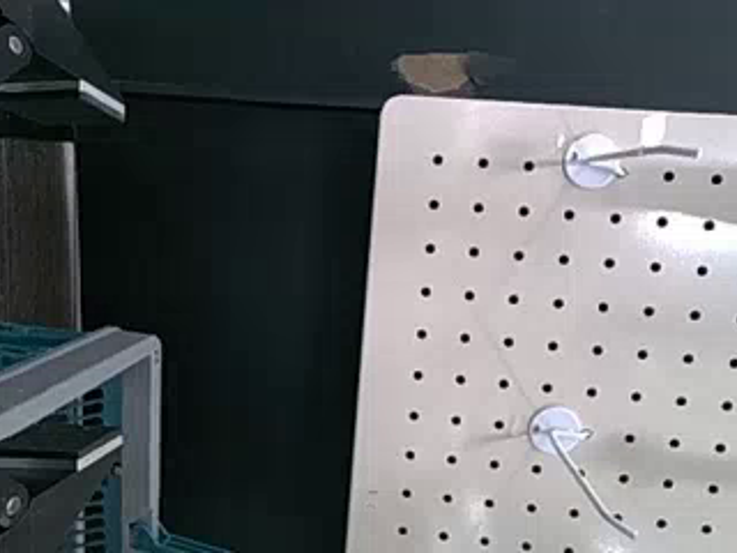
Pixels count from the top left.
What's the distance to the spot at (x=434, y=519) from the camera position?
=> It's 0.361m away.
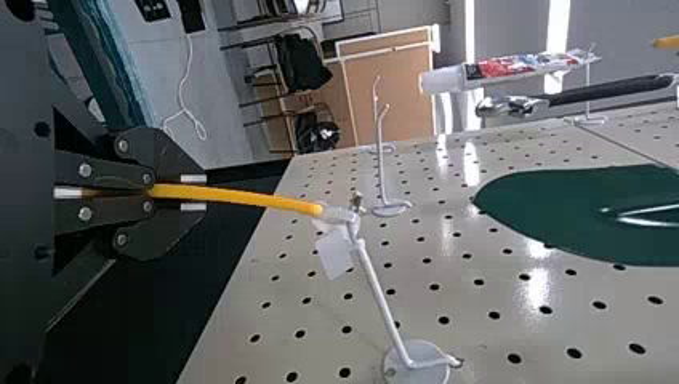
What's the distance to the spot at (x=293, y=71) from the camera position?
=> It's 3.185m away.
